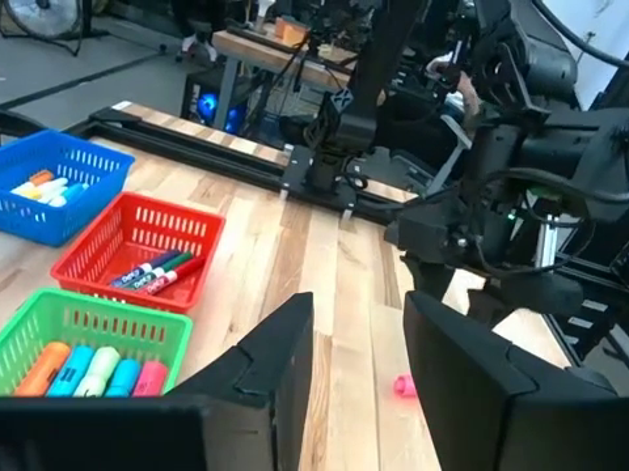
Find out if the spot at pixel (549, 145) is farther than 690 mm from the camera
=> no
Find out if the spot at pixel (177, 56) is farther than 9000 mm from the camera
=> no
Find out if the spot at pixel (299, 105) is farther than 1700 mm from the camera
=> yes
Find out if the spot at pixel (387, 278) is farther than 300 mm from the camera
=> yes
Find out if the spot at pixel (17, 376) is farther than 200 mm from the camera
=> yes
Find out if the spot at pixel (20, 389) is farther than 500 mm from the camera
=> no
